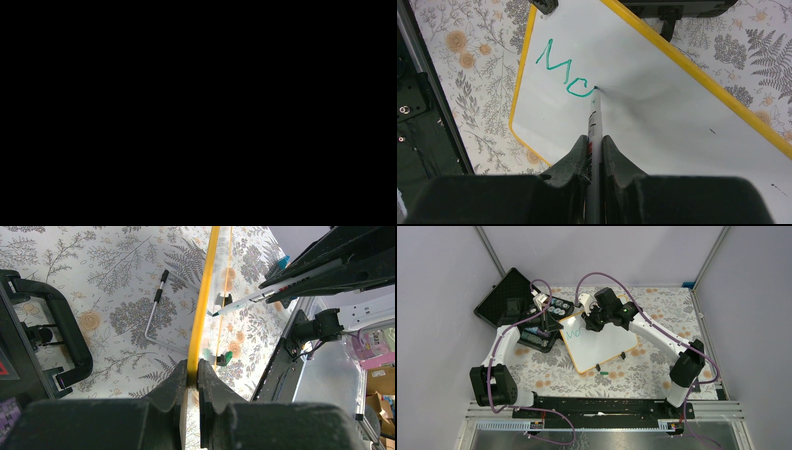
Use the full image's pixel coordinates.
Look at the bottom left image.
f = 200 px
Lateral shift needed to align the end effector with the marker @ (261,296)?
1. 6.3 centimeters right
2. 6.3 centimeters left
1. 6.3 centimeters right
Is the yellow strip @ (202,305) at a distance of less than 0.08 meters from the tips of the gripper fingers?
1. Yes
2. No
1. Yes
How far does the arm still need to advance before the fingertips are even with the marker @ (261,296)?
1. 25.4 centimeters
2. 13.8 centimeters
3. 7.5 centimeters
3. 7.5 centimeters
